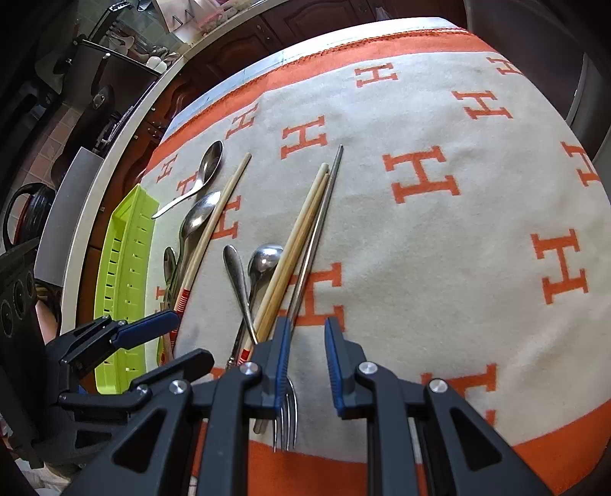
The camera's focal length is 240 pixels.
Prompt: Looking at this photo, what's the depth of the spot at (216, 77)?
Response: 69.8 centimeters

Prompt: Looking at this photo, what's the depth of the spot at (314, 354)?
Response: 13.6 centimeters

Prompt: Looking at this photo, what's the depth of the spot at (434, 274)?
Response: 11.9 centimeters

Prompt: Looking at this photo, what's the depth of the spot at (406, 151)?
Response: 14.6 centimeters

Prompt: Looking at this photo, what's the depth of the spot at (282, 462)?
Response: 11.9 centimeters

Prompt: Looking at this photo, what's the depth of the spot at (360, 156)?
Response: 16.2 centimeters

